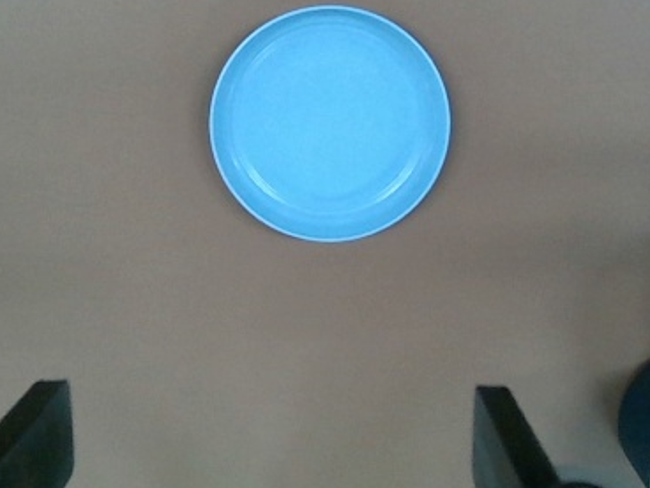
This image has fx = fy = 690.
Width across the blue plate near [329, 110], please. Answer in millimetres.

About 200 millimetres

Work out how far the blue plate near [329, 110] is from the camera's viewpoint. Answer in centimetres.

About 58 centimetres

